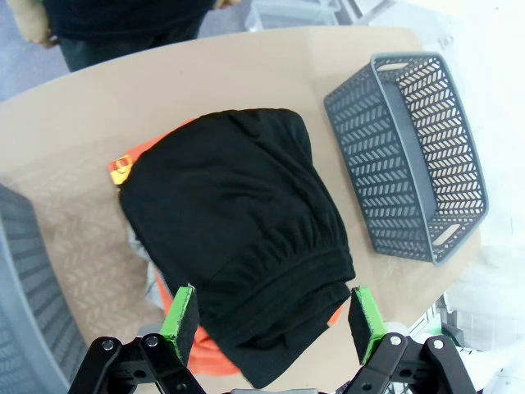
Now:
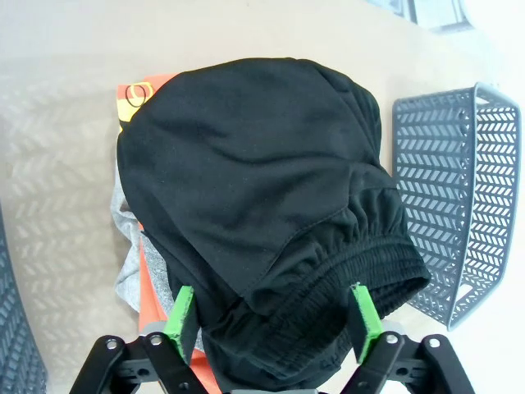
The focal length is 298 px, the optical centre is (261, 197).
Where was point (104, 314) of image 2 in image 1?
hidden
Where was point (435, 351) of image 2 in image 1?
on the gripper
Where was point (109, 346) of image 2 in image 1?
on the gripper
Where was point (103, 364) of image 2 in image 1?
on the gripper
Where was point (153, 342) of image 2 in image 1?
on the gripper
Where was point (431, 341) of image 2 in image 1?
on the gripper
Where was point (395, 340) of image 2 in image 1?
on the gripper
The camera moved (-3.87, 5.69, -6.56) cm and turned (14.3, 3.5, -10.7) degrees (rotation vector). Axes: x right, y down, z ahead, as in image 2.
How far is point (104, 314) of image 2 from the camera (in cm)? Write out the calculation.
Match in image 1: hidden, so can't triangulate
Depth by eye ~ 23.6 cm
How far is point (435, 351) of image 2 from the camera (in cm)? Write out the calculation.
Match in image 1: it moves with the camera, so can't triangulate
Depth by eye ~ 8.2 cm
